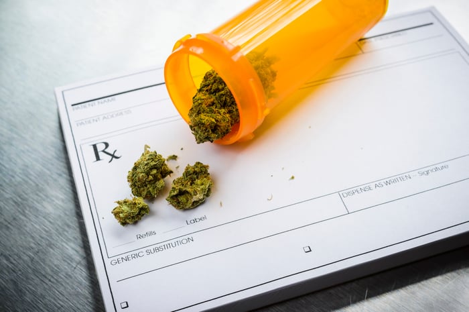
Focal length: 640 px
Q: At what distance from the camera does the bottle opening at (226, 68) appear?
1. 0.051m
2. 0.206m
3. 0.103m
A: 2. 0.206m
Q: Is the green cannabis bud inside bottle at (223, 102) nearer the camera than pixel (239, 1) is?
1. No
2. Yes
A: 2. Yes
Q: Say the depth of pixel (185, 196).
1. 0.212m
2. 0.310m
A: 1. 0.212m
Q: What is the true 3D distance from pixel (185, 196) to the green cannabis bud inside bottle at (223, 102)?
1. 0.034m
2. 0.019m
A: 1. 0.034m
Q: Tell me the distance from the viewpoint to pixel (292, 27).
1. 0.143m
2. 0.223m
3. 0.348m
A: 2. 0.223m
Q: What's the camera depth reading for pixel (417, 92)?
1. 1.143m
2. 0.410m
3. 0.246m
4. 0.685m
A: 3. 0.246m
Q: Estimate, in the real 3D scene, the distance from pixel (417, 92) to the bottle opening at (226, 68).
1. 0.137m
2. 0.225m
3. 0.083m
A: 3. 0.083m
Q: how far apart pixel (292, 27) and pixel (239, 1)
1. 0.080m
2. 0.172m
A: 1. 0.080m
